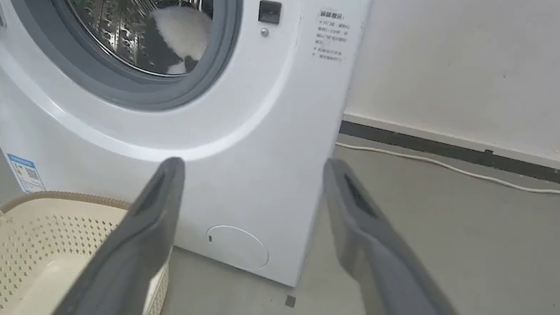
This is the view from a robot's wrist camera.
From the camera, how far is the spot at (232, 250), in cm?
60.9 cm.

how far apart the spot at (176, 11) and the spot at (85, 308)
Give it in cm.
68.6 cm.

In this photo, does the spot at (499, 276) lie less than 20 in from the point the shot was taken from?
No.

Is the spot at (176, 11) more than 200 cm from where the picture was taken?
No.

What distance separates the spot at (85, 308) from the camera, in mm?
73 mm.

